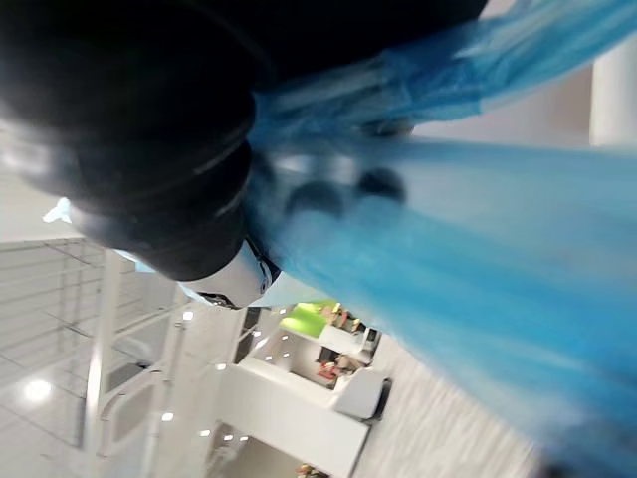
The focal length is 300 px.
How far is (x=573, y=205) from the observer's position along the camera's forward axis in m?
0.108

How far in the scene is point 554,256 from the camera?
10.2 cm

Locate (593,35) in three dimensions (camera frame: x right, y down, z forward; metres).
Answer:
(0.132, -0.099, 0.135)

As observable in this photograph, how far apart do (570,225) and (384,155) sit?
7.6cm

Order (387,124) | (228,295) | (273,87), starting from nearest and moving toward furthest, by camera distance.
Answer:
(273,87) < (387,124) < (228,295)

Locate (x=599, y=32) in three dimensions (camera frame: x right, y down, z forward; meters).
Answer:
(0.135, -0.101, 0.135)

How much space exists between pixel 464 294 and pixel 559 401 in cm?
4.0

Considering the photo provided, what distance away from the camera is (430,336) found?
0.107 metres

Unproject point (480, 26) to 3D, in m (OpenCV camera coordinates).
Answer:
(0.040, -0.052, 0.070)

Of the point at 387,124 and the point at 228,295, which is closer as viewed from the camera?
the point at 387,124

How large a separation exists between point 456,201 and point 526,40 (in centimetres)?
8.8

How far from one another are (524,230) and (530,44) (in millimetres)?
87

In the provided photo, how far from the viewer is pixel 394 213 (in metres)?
0.097

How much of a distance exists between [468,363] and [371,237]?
0.056m

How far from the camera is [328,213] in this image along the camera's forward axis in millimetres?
111

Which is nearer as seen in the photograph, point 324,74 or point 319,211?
point 324,74

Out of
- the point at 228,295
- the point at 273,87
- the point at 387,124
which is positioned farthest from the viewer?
the point at 228,295

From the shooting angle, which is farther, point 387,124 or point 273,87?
point 387,124

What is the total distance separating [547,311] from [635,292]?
3.0cm

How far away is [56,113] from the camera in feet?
0.137

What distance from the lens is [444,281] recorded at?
0.100 m

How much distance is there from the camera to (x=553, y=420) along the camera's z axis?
8.8 centimetres

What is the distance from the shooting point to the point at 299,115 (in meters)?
0.071
